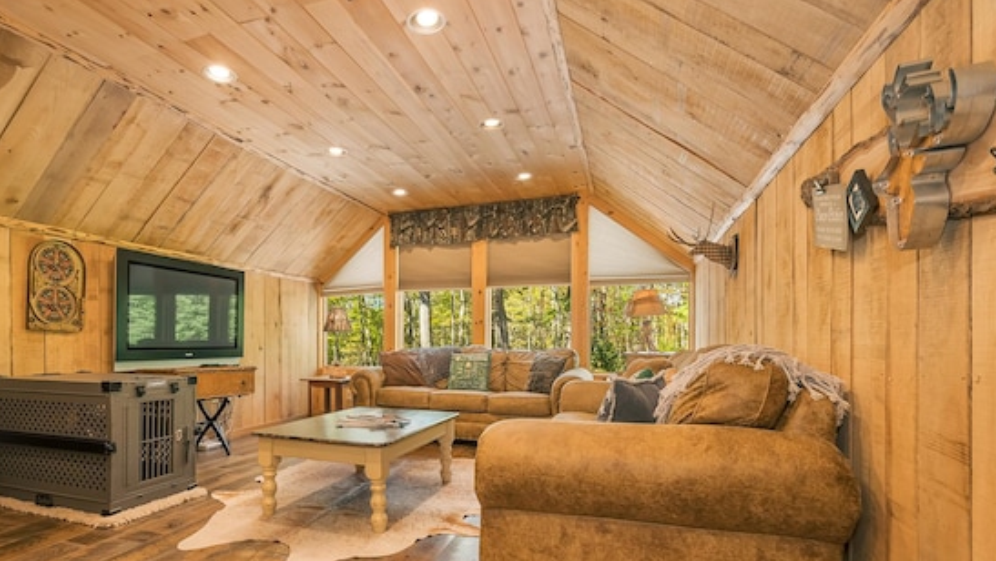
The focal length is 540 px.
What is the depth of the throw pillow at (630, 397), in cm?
217.2
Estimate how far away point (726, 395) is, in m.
1.656
